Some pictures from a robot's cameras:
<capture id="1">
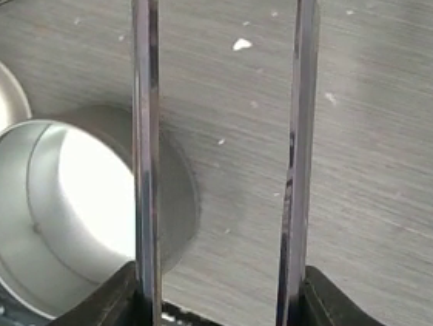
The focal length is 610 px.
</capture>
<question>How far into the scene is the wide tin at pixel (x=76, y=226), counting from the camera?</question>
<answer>45.0 centimetres.</answer>
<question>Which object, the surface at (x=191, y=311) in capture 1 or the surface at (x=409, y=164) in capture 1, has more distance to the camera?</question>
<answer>The surface at (x=191, y=311) in capture 1 sits farther back.</answer>
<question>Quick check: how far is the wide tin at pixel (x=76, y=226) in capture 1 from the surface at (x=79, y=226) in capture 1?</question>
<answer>~0.3 centimetres</answer>
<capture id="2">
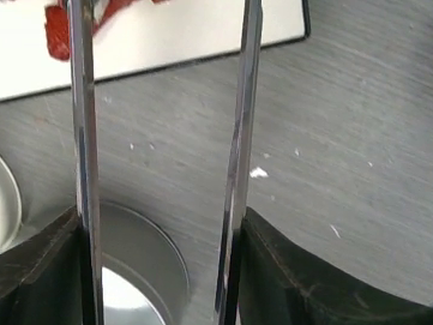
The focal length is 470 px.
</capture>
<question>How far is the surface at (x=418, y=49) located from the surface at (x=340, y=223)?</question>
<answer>Around 11.6 centimetres, point to point.</answer>
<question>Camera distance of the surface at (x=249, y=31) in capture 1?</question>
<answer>Maybe 37.6 centimetres.</answer>
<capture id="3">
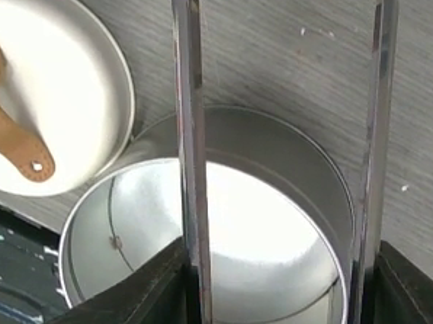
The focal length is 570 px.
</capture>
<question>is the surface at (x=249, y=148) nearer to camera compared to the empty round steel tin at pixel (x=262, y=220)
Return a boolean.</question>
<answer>true</answer>
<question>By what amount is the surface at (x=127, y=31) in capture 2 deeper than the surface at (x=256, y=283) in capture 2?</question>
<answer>I'd say 15.0 centimetres.</answer>
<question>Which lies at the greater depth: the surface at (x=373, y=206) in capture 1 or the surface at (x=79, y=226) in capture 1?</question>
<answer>The surface at (x=79, y=226) in capture 1 is deeper.</answer>
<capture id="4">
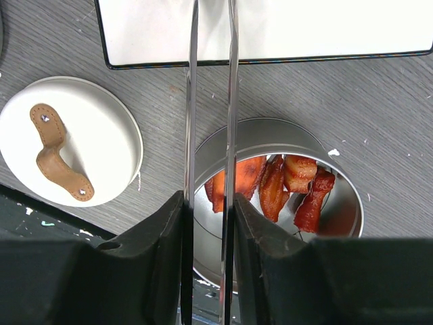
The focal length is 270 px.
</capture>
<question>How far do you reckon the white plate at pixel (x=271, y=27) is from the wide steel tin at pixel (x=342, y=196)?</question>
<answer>About 14.7 centimetres apart.</answer>
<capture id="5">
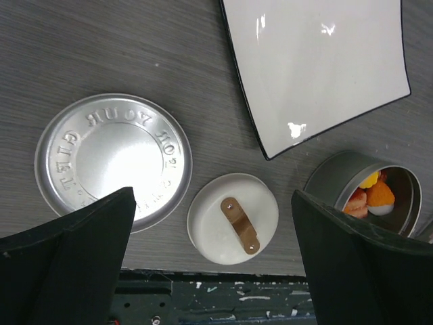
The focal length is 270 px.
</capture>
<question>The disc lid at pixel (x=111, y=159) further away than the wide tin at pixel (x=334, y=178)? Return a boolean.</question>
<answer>false</answer>
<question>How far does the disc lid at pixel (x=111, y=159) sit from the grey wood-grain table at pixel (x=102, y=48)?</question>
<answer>About 9.9 centimetres apart.</answer>
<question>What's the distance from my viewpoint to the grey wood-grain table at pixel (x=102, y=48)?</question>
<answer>I'd say 22.6 centimetres.</answer>
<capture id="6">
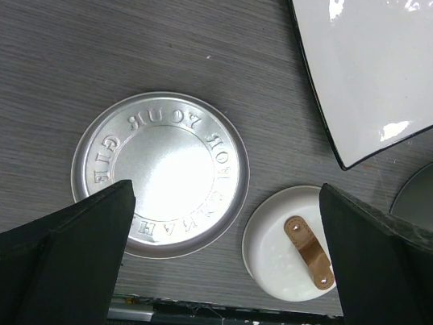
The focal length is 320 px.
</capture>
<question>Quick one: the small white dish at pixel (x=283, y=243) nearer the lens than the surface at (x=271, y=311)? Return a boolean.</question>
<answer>true</answer>
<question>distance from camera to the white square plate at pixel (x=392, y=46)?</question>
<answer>Close to 25.8 centimetres.</answer>
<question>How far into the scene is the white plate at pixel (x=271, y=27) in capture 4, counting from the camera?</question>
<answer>17.2 centimetres, roughly.</answer>
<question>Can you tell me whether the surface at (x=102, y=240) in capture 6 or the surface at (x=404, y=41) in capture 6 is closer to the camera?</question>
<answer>The surface at (x=102, y=240) in capture 6 is nearer the lens.</answer>
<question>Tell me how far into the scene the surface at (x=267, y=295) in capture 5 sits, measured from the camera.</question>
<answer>It's roughly 37.4 centimetres from the lens.</answer>
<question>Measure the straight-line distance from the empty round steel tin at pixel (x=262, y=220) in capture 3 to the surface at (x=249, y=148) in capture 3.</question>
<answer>They're about 7.1 centimetres apart.</answer>
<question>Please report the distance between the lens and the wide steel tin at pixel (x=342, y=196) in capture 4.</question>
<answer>Around 22.5 centimetres.</answer>
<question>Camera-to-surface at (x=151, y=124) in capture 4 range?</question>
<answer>That's 21.8 centimetres.</answer>
